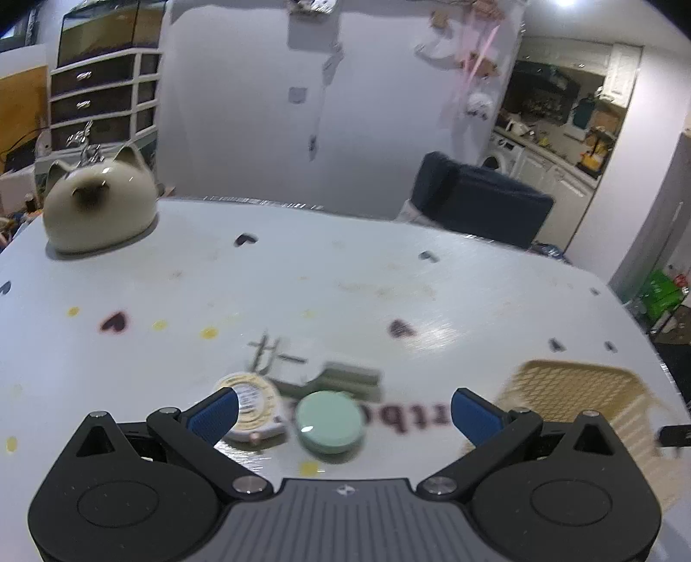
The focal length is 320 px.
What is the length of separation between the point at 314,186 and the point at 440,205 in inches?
21.33

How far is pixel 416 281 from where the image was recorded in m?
0.408

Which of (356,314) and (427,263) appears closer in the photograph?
(356,314)

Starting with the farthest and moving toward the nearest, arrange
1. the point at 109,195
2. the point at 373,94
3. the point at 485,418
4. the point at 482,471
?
the point at 373,94, the point at 109,195, the point at 485,418, the point at 482,471

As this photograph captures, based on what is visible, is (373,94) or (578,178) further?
(578,178)

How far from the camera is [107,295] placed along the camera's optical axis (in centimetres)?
28.0

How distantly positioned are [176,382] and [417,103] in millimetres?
1055

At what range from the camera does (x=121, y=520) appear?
0.133 feet

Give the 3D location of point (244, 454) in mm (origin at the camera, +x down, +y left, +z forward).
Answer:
(98, 71, 207)

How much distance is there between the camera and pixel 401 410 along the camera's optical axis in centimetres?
26.3

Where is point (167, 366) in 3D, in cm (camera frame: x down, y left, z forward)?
(4.2, 15.0, 24.2)

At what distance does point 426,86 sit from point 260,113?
54.7cm

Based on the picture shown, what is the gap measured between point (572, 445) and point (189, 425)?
4.54 inches

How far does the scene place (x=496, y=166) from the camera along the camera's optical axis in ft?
7.964

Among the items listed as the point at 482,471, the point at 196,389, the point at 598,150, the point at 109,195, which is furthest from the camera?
the point at 598,150

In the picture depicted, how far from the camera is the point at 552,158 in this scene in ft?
5.803

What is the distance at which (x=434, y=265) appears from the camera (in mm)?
449

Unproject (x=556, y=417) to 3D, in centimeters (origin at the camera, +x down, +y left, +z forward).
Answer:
(8.9, -18.7, 23.0)

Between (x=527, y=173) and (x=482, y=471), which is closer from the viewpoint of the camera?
(x=482, y=471)

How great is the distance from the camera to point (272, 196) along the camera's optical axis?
3.491 ft

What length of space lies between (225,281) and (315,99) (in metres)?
0.827

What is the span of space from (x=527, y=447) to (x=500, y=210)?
0.735 meters

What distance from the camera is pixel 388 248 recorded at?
45.5 cm
